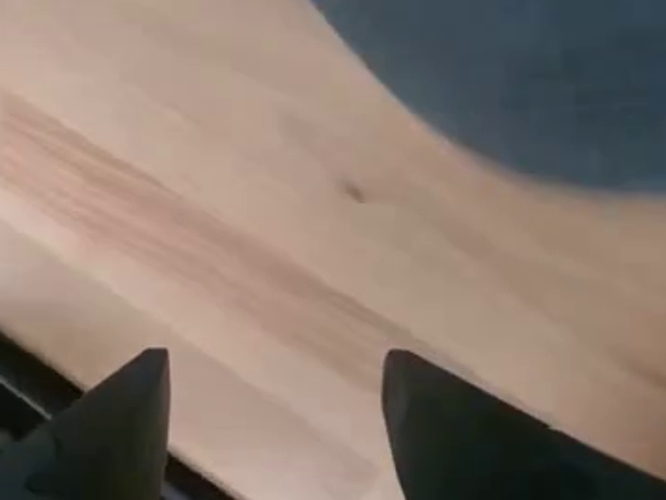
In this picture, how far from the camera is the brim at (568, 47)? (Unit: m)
That's 0.162 meters.
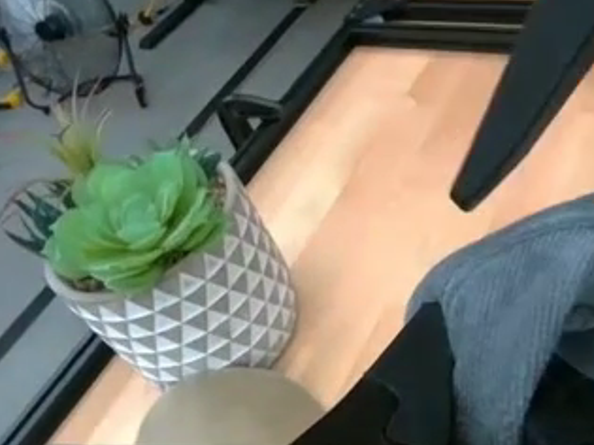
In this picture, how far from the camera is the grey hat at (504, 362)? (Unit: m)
That's 0.076 meters.
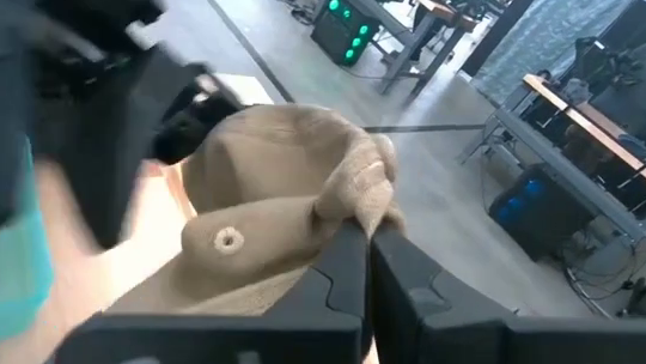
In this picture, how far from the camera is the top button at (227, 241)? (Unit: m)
That's 0.126 meters.
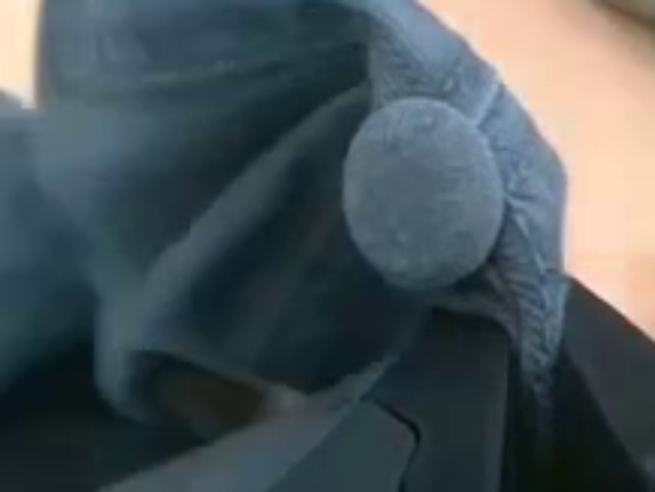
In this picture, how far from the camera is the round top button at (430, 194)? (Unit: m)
That's 0.091 meters.
